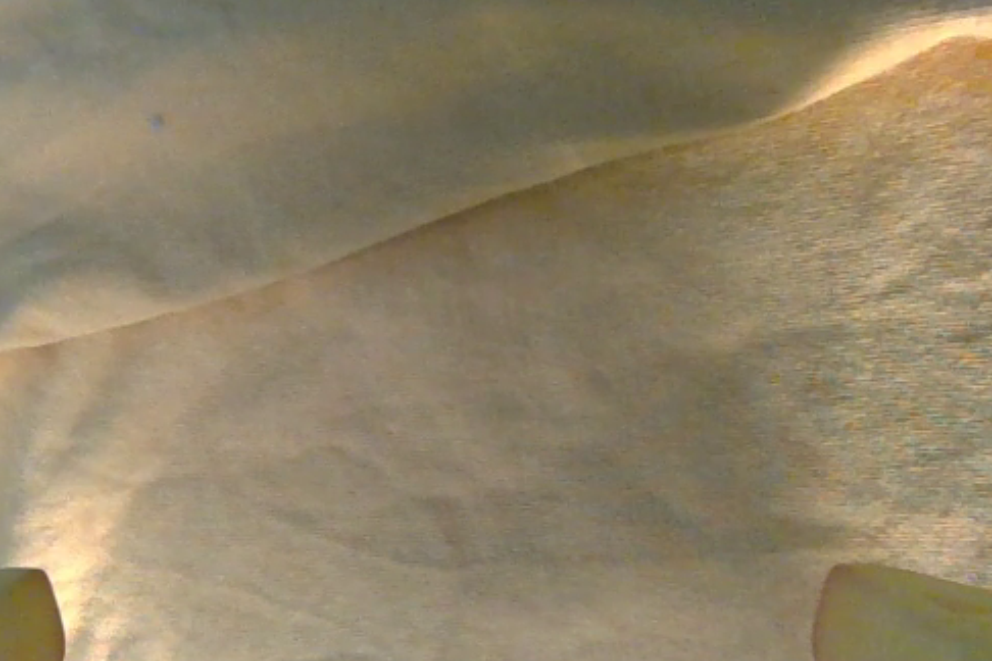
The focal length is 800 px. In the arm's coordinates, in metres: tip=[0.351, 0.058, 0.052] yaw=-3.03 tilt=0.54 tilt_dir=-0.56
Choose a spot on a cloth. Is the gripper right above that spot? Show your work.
Cloth: pixel (431, 458)
Where the gripper would land: (541, 493)
Gap right in the image ≈ -0.020 m
Gap up in the image ≈ 0.003 m
Image right, in the arm's axes = (cos(yaw), sin(yaw)) = (cos(-3.03), sin(-3.03)) = (-0.994, -0.111)
Image up, in the arm's axes = (-sin(yaw), cos(yaw)) = (0.111, -0.994)
Move = gap right × image right + gap up × image up = -0.020 × (-0.994, -0.111) + 0.003 × (0.111, -0.994) = (0.020, -0.001) m
New position = tip + move = (0.351, 0.058) + (0.020, -0.001) = (0.371, 0.057) m
Length of the move = √(0.020² + (-0.001)²) = 0.02002 m
Lined up (within 0.02 m)? 0.02002 ≥ 0.02, so no
